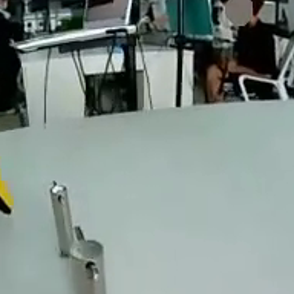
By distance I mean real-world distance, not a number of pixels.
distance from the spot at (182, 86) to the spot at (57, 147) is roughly 186.7cm
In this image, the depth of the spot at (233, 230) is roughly 30.1cm.
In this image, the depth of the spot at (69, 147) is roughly 50.0cm.
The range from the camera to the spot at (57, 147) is 50.0cm.
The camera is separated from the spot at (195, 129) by 58.8cm.
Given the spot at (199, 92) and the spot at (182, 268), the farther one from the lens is the spot at (199, 92).
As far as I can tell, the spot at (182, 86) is 227.3cm from the camera.
